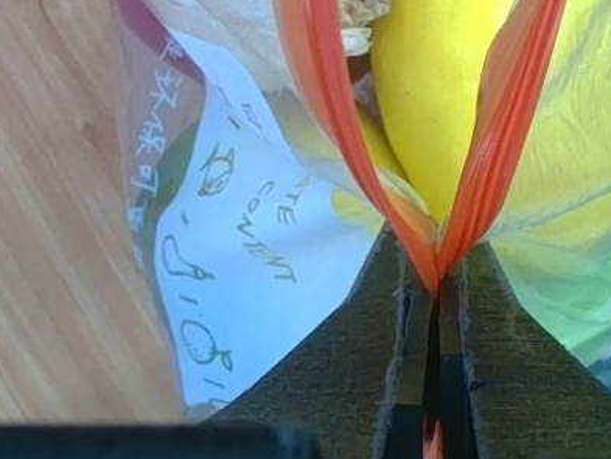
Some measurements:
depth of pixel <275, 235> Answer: 16.2 cm
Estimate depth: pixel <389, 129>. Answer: 15.0 cm
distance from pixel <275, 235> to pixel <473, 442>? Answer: 8.8 cm
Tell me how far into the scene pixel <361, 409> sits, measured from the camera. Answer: 8.4 cm
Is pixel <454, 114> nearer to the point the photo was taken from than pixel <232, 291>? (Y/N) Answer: Y
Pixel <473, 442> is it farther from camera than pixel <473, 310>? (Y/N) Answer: N
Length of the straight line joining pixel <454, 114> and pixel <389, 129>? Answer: 1.2 cm
